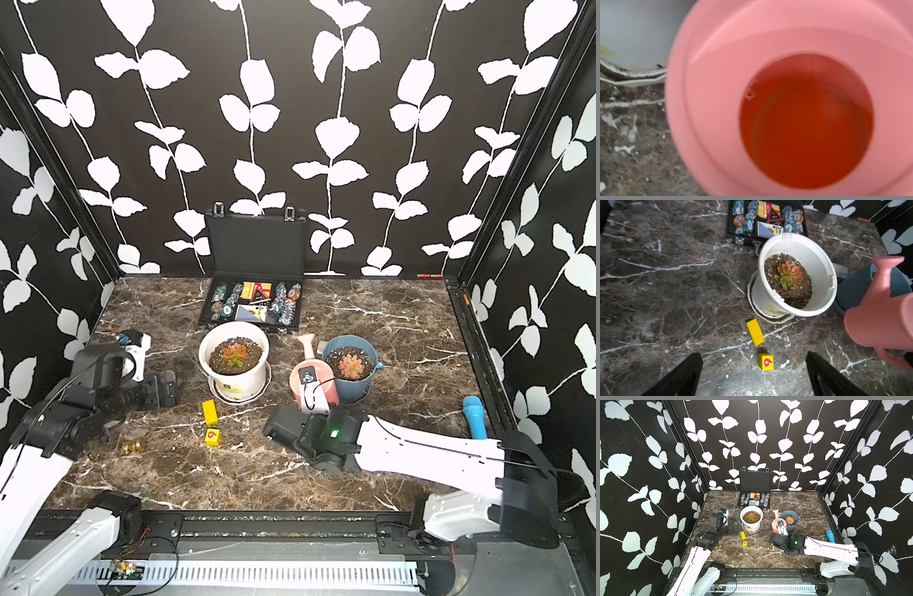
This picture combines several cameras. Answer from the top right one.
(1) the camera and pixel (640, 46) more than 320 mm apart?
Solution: no
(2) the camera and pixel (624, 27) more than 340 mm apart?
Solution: no
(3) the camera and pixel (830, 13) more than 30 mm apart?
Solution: yes
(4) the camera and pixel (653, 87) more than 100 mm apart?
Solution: yes
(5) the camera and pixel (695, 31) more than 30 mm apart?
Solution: yes
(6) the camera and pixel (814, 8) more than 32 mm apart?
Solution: yes
